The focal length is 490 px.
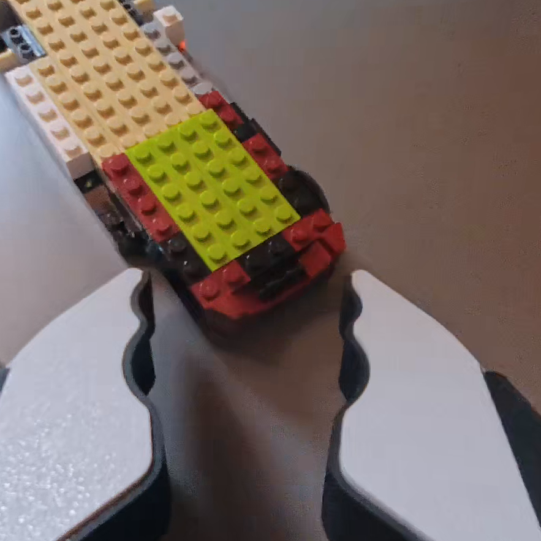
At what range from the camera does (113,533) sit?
6.4cm

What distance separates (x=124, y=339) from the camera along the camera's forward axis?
0.318 feet

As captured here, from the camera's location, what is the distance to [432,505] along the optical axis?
0.219 ft

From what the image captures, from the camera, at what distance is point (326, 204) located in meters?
0.163

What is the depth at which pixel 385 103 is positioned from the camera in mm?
207

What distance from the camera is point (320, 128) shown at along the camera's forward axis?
0.197 m

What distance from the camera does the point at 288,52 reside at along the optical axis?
8.31 inches

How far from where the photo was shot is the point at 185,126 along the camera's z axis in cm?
15.5
